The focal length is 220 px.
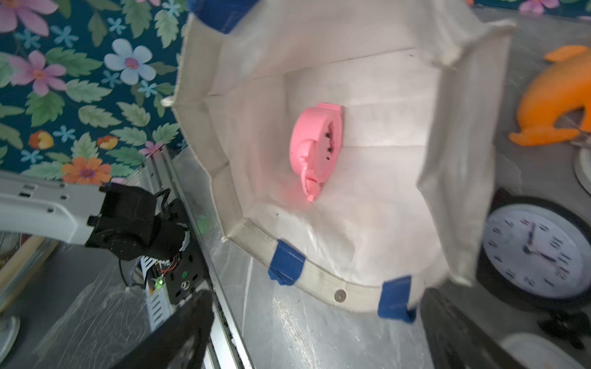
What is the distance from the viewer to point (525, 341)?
20.9 cm

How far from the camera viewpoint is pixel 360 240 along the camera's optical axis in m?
0.24

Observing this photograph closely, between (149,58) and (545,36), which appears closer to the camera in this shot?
(545,36)

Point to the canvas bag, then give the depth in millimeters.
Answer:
[361, 67], 270 millimeters

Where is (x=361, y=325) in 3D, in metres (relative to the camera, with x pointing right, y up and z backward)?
(0.081, -0.161, -0.275)

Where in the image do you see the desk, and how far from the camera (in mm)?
(293, 341), 300 mm

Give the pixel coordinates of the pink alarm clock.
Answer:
(316, 149)

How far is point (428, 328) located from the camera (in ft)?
0.31

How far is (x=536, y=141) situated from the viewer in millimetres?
268

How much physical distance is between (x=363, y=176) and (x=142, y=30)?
562mm

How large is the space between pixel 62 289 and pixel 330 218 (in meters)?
0.65

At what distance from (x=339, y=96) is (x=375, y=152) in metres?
0.09

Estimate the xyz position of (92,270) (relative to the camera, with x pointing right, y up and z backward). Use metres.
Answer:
(-0.450, -0.177, -0.533)

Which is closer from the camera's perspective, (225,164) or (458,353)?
(458,353)

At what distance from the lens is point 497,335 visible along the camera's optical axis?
0.22 meters

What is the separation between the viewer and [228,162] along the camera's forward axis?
25.5cm

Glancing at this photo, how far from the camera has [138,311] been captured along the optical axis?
429mm

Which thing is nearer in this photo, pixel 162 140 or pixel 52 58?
pixel 52 58

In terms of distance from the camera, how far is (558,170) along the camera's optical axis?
0.25 metres

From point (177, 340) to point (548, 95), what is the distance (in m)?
0.42
